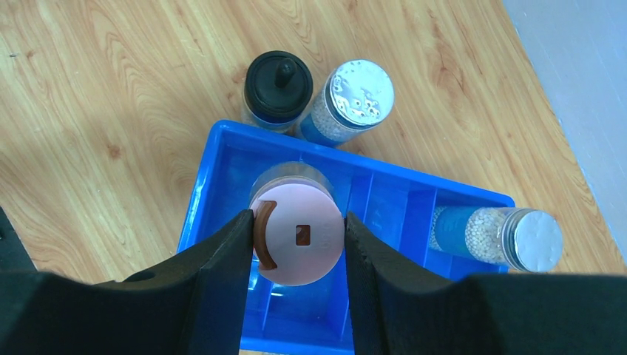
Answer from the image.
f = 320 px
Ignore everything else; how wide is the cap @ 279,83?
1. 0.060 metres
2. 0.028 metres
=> 1.
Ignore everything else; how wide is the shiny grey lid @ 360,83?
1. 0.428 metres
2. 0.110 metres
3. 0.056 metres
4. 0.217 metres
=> 3.
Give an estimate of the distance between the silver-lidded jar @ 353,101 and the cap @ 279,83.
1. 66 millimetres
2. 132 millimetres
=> 1.
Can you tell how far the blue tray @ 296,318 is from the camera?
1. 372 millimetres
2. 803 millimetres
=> 1.
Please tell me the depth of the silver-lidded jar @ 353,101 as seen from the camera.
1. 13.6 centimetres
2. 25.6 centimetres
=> 2.
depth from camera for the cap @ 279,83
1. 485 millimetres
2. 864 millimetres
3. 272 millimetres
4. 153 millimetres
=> 3.
